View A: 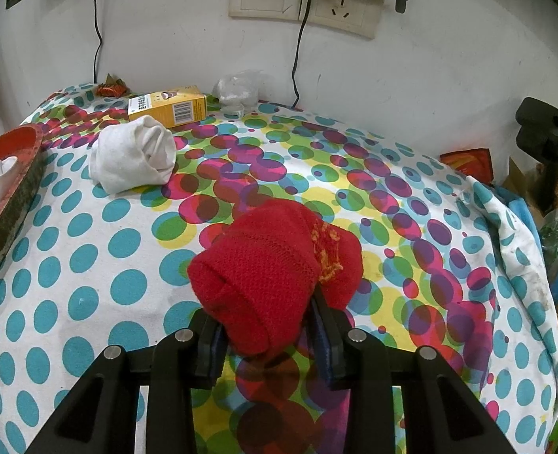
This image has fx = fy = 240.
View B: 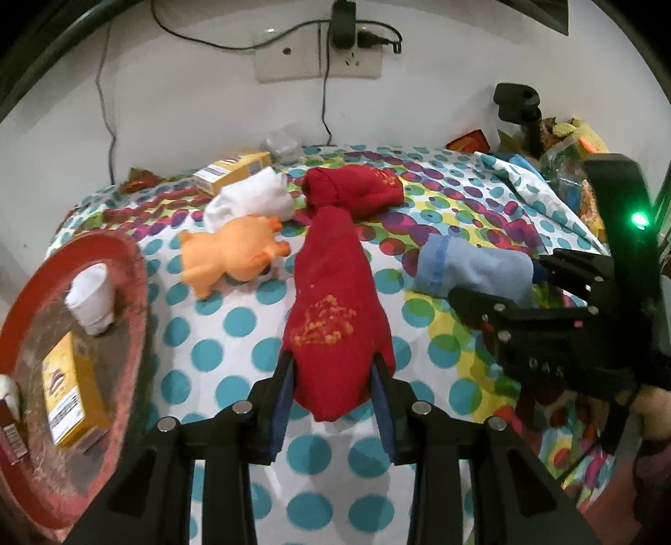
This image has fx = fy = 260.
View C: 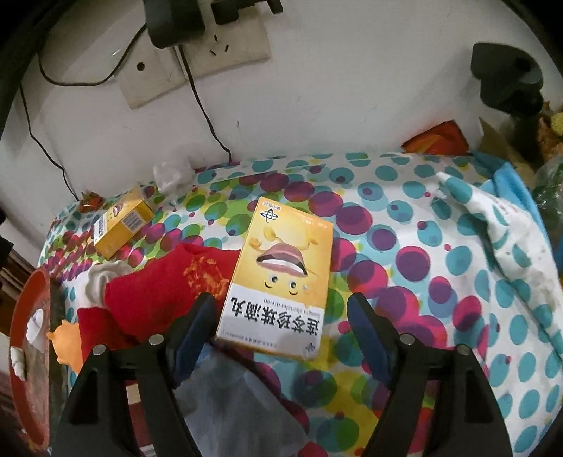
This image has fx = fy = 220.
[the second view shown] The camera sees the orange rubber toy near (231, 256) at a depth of 16 centimetres.
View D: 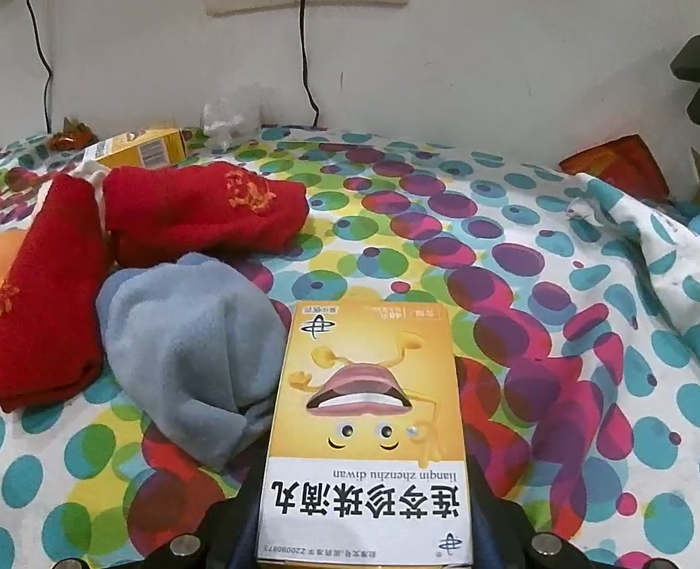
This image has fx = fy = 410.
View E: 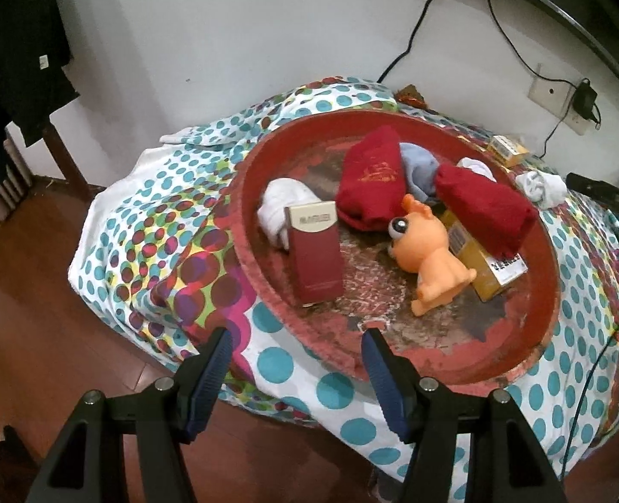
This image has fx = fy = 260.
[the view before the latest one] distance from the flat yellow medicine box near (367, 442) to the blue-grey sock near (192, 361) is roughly 5 centimetres
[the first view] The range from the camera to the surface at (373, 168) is 22 centimetres.
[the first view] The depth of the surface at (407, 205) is 19 centimetres.
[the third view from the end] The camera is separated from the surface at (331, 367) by 11 centimetres.
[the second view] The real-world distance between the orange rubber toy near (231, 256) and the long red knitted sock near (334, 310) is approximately 9 centimetres.
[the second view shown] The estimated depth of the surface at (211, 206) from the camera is 21 centimetres.
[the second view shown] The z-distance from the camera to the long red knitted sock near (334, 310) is 11 centimetres.
